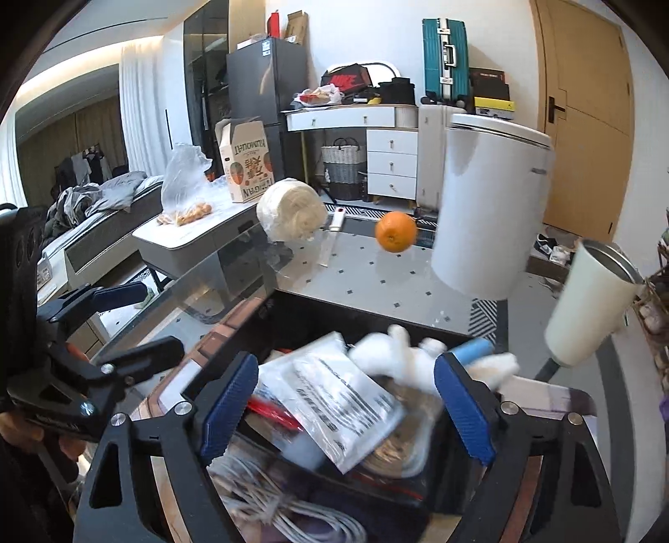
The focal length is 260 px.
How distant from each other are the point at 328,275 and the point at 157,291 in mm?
1209

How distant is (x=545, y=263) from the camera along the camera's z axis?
0.372 m

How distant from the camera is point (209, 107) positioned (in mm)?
1813

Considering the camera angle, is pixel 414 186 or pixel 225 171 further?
pixel 414 186

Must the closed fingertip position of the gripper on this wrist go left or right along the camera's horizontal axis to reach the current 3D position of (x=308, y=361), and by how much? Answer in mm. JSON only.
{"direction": "left", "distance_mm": 28}

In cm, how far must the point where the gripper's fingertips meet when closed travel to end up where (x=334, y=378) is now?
4.1

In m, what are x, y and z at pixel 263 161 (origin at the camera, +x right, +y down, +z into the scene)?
(-0.355, -0.541, 0.948)

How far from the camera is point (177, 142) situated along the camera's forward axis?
2178 millimetres

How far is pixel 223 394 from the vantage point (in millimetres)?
77

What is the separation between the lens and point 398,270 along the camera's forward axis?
363 mm

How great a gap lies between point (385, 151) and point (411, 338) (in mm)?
1636

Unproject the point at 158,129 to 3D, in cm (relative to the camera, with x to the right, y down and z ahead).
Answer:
(-240.3, -204.3, 211.1)

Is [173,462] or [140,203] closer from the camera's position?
[173,462]

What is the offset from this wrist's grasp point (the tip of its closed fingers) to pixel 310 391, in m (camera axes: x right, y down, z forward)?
(-0.025, 0.028, 0.024)

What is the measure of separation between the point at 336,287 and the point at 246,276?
14.4cm

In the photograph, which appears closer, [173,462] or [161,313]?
[173,462]

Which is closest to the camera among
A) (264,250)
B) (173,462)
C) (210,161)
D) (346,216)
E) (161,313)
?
(173,462)

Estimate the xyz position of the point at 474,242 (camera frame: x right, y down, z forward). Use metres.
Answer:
(0.154, -0.057, 0.279)

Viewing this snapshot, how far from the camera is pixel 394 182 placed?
161.5cm

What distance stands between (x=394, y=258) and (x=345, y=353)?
242 mm

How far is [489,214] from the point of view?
0.249 meters

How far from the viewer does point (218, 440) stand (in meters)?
0.064

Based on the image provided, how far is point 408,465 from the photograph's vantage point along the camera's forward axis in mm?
142

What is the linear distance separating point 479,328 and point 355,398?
0.189 metres

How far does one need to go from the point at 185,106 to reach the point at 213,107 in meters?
0.444

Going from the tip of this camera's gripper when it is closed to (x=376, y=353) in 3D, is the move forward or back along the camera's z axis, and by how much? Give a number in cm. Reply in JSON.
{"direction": "forward", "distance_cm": 3.2}

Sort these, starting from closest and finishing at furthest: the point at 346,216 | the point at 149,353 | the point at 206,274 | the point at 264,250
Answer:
1. the point at 149,353
2. the point at 206,274
3. the point at 264,250
4. the point at 346,216
